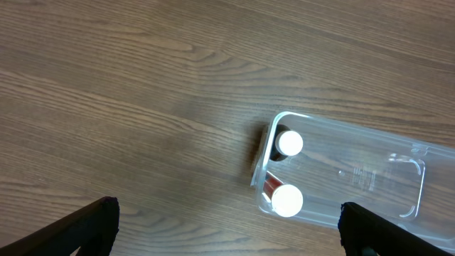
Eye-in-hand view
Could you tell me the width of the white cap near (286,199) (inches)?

1.3

